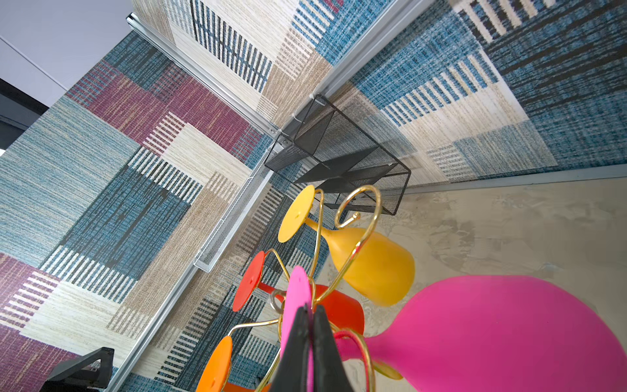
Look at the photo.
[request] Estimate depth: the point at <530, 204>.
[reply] 38.5 centimeters
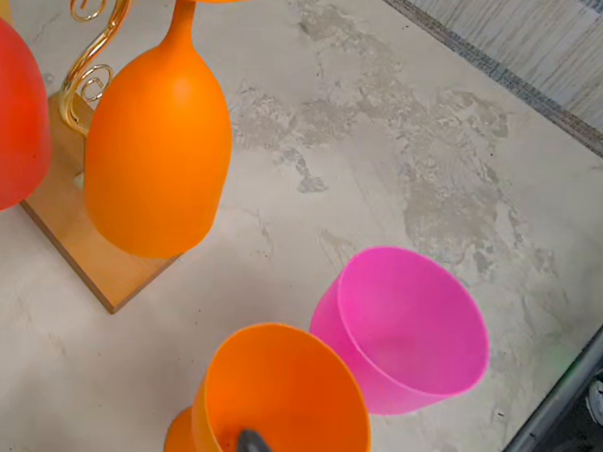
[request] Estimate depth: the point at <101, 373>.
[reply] 42.4 centimeters
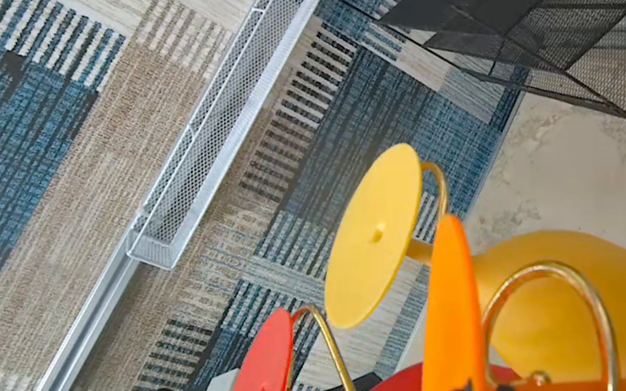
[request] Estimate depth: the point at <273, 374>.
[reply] 29.1 centimeters
